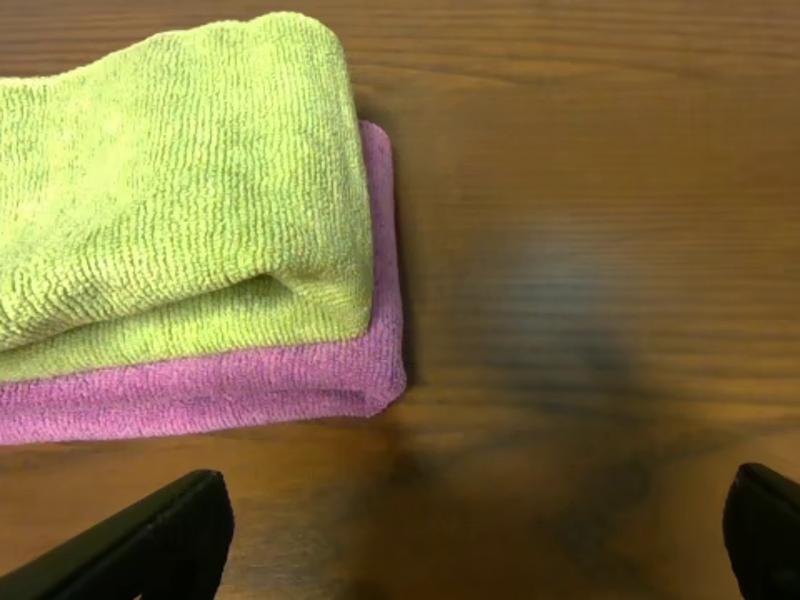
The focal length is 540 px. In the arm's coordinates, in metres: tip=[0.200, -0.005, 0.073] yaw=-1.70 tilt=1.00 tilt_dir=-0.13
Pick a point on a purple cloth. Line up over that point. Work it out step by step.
Purple cloth: at (257, 385)
Going straight down, the gripper lands at: (463, 551)
Error right in the image ≈ -0.064 m
Error up in the image ≈ 0.044 m
Image right, in the arm's axes = (cos(yaw), sin(yaw)) = (cos(-1.70), sin(-1.70)) = (-0.129, -0.992)
Image up, in the arm's axes = (-sin(yaw), cos(yaw)) = (0.992, -0.129)
Move = error right × image right + error up × image up = -0.064 × (-0.129, -0.992) + 0.044 × (0.992, -0.129) = (0.052, 0.058) m
Goal = tip + move = (0.200, -0.005) + (0.052, 0.058) = (0.252, 0.053) m
Length of the move = √(0.052² + 0.058²) = 0.078 m
Lined up to begin with (within 0.02 m)? 0.078 ≥ 0.02, so no
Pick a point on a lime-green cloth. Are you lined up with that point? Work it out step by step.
Lime-green cloth: at (150, 207)
Going straight down, the gripper lands at: (463, 551)
Error right in the image ≈ -0.078 m
Error up in the image ≈ 0.068 m
Image right, in the arm's axes = (cos(yaw), sin(yaw)) = (cos(-1.70), sin(-1.70)) = (-0.129, -0.992)
Image up, in the arm's axes = (-sin(yaw), cos(yaw)) = (0.992, -0.129)
Move = error right × image right + error up × image up = -0.078 × (-0.129, -0.992) + 0.068 × (0.992, -0.129) = (0.078, 0.069) m
Goal = tip + move = (0.200, -0.005) + (0.078, 0.069) = (0.278, 0.064) m
Length of the move = √(0.078² + 0.069²) = 0.104 m
Lined up (within 0.02 m)? 0.104 ≥ 0.02, so no
